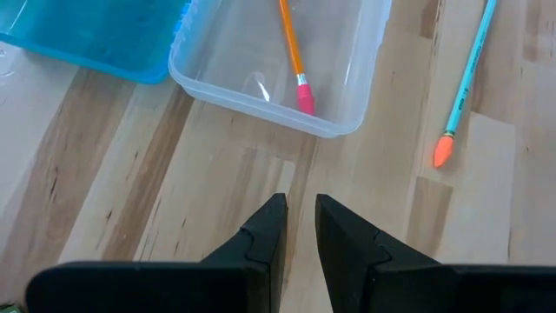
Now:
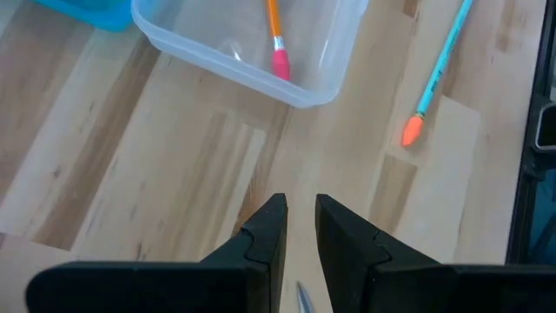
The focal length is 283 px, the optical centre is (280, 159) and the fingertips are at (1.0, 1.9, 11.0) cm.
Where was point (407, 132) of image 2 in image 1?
[438, 152]
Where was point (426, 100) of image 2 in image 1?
[455, 118]
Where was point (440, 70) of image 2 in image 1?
[466, 88]
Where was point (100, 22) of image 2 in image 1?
[141, 78]
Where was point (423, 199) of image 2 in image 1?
[463, 220]
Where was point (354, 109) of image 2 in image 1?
[381, 134]
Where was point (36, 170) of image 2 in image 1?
[92, 215]
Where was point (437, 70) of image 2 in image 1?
[463, 88]
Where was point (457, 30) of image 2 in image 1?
[479, 46]
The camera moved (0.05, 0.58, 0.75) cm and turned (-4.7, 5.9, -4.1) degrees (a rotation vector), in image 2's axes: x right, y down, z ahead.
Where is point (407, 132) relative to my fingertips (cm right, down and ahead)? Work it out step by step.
Match in image 1: (438, 152)
Lens distortion: small
With the camera's turn undone = (438, 152) rotated by (4.7, -5.9, 4.1) degrees = (403, 139)
Disparity in y = 139 - 132 = 7 px, too small to triangulate
Estimated depth: about 22.9 cm
Right of the camera = (x - centre x) * depth / focal length = (407 - 280) * 22.9 / 283 = 10.3 cm
Down from the camera = (y - centre y) * depth / focal length = (132 - 159) * 22.9 / 283 = -2.2 cm
Offset = (right, down, depth) - fingertips = (10.3, -2.2, 22.9) - (1.0, 1.9, 11.0) = (9.3, -4.1, 11.9) cm
Between the fingers? no
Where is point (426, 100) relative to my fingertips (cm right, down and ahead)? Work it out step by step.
Match in image 1: (455, 118)
Lens distortion: small
With the camera's turn undone = (455, 118) rotated by (4.7, -5.9, 4.1) degrees = (422, 108)
Disparity in y = 108 - 100 = 8 px, too small to triangulate
Estimated depth: about 23.4 cm
Right of the camera: about 12.3 cm
Down from the camera: about -4.9 cm
Offset = (right, down, depth) - fingertips = (12.3, -4.9, 23.4) - (1.0, 1.9, 11.0) = (11.3, -6.8, 12.4) cm
Between the fingers? no
